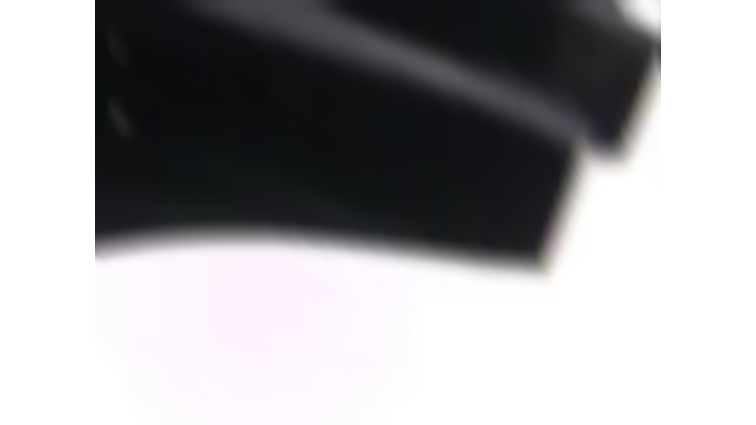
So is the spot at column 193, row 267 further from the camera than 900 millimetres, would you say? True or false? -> False.
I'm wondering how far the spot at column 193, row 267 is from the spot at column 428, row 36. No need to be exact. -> 472 millimetres.
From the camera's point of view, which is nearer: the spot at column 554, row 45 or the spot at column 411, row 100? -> The spot at column 411, row 100.
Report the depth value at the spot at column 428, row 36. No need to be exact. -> 184 millimetres.
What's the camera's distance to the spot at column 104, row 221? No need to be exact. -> 160 millimetres.
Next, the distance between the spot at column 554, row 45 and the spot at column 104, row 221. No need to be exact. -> 74 millimetres.
